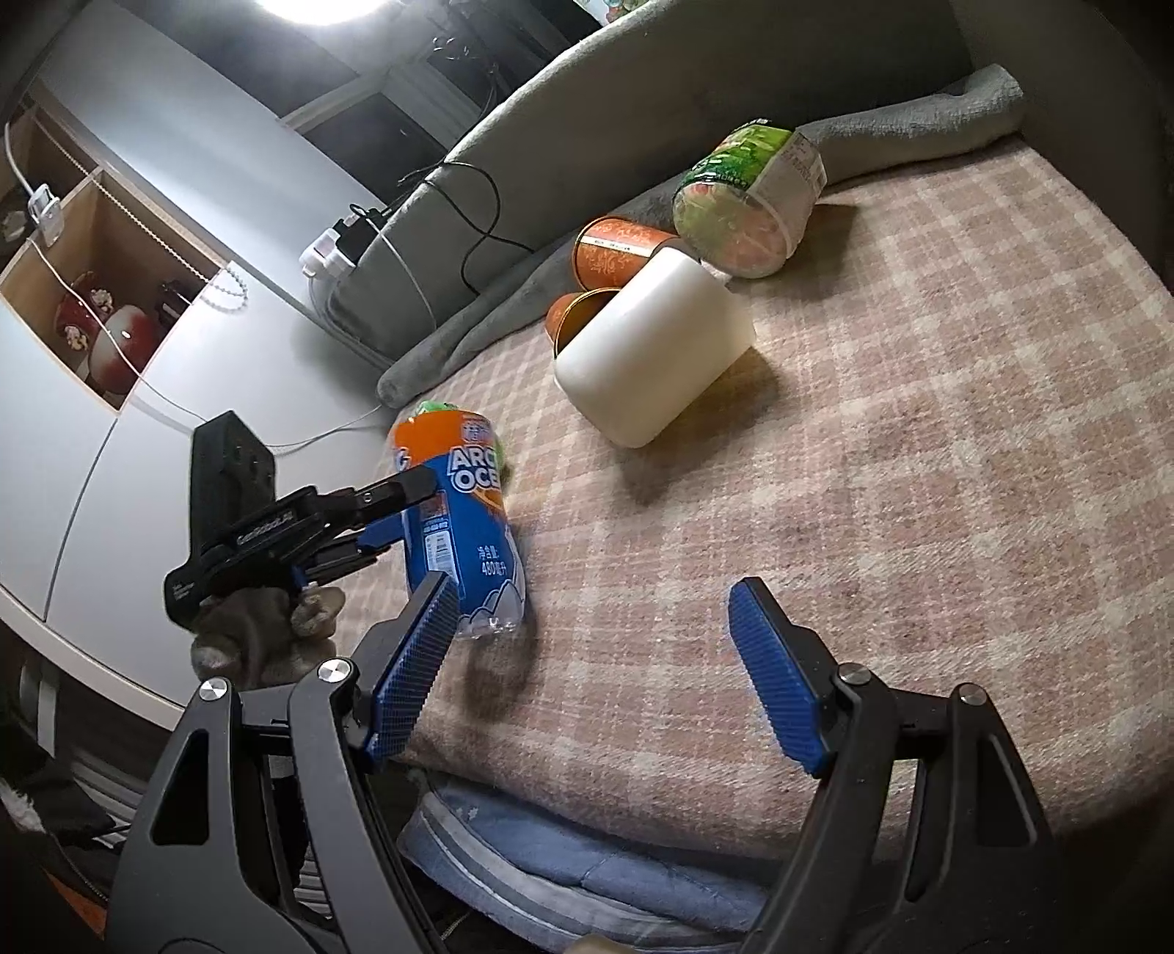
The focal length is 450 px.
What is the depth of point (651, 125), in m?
0.299
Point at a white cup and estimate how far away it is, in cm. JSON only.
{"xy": [674, 329], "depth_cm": 20.8}
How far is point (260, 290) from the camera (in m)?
0.532
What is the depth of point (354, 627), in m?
0.388
